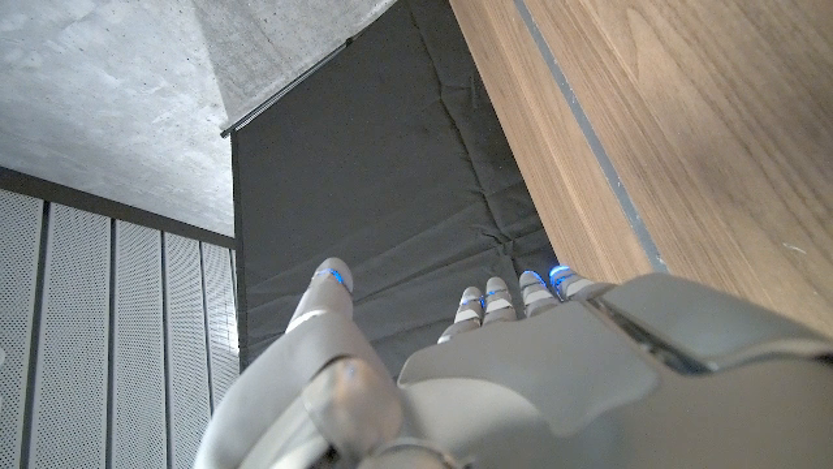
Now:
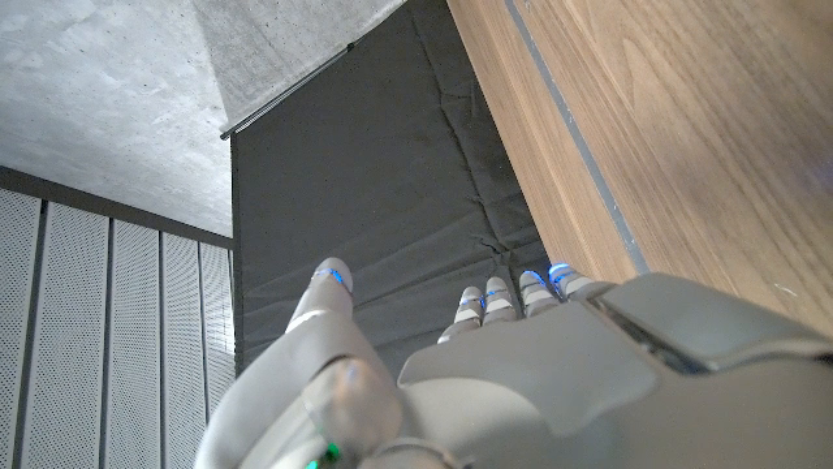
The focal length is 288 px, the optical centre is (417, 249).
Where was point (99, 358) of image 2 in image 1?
[104, 358]
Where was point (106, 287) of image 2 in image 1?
[109, 287]
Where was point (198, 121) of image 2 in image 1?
[198, 120]
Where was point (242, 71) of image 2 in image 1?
[241, 67]
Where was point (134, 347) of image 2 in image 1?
[139, 345]
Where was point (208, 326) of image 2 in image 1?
[212, 323]
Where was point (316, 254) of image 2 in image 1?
[318, 250]
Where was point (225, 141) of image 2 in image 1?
[226, 139]
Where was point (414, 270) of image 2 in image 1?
[417, 262]
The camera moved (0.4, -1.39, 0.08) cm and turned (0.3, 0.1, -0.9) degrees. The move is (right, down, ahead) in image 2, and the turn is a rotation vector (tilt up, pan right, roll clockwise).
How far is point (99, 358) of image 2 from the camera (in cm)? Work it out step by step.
Same point in image 1: (104, 358)
Lens distortion: small, but non-square pixels can throw off triangulation
Depth by eye ≈ 110.3 cm
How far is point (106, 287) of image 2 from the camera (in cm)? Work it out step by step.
Same point in image 1: (109, 287)
Lens distortion: small
With the camera's turn undone = (109, 287) rotated by (-0.3, -0.1, 0.9) degrees = (107, 284)
Shift in y = 284 - 287 = -3 px, too small to triangulate
Depth by eye ≈ 118.2 cm
